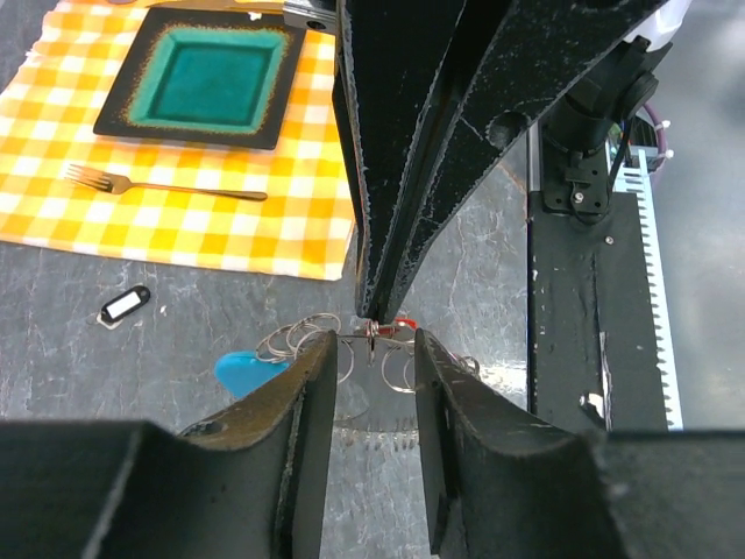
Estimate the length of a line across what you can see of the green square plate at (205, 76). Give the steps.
True span ≈ 20.7 cm
Edges: (119, 68), (291, 84)
Span in the image = sqrt((291 - 119)^2 + (84 - 68)^2) = 173 px
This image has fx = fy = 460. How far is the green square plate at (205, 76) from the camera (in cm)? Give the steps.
Distance = focal length * true span / span in the image = 460 * 20.7 / 173 = 55.0 cm
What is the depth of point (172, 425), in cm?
40.0
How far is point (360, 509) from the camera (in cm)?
37.3
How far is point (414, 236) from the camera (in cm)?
12.2
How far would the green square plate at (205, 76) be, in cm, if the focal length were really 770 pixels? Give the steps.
Distance = focal length * true span / span in the image = 770 * 20.7 / 173 = 92.1 cm
